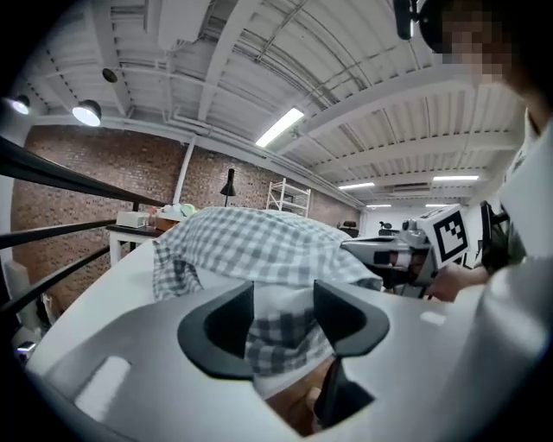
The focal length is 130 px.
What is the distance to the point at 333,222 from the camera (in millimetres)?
5184

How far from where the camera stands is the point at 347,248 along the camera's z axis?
184 mm

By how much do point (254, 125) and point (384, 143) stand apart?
2959mm

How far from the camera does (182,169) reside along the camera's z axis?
218.8 cm

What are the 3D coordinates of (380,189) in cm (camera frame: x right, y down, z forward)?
(383.1, -107.4, 421.5)

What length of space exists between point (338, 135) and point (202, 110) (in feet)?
8.951

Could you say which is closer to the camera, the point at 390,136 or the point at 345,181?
the point at 390,136

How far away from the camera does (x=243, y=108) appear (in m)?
2.015

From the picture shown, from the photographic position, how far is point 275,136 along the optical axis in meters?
2.020

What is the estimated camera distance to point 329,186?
4.429m

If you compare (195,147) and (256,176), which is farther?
(256,176)

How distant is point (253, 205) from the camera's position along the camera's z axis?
10.722ft

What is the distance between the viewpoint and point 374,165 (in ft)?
10.350

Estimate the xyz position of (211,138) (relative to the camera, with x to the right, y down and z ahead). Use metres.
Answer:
(-1.579, -1.825, 2.542)

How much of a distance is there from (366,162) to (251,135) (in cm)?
290.6

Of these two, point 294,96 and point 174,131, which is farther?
point 174,131

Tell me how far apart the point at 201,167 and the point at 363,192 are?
5481 mm
